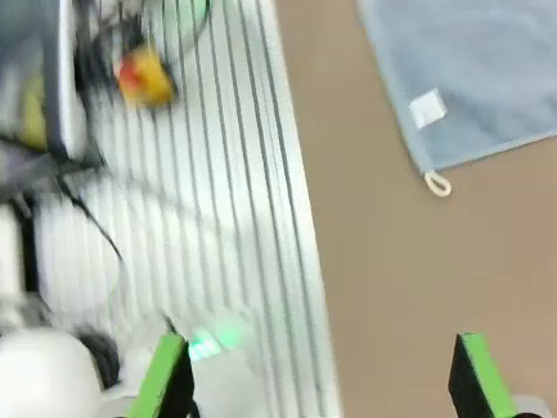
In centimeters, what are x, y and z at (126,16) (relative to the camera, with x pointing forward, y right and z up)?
(79.5, -28.6, 35.9)

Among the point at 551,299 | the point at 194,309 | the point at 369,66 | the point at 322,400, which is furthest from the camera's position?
the point at 194,309

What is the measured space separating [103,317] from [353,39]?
1.914 ft

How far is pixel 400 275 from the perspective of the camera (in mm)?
482

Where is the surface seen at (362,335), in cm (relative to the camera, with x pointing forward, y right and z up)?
(48.6, 8.9, -13.6)

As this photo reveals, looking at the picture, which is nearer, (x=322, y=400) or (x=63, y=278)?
(x=322, y=400)

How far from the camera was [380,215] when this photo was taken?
1.630ft

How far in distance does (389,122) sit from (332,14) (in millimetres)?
161

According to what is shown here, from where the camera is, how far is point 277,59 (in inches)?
27.95

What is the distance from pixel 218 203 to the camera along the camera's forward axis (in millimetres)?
705

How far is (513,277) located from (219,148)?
463mm

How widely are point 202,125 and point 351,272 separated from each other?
1.207 feet

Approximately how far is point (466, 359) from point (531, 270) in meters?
0.389

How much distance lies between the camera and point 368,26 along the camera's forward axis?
0.530 metres

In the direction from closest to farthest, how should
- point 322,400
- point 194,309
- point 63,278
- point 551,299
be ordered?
point 551,299 → point 322,400 → point 194,309 → point 63,278

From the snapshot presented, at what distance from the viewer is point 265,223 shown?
67.7 cm

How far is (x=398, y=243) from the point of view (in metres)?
0.487

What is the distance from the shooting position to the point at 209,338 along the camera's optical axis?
659 mm

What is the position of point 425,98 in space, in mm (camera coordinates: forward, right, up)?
(498, 163, 125)

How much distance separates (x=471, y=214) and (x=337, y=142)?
6.62 inches

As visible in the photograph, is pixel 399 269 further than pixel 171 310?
No

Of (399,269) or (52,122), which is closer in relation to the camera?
(399,269)

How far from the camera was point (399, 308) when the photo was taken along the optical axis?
47.8cm
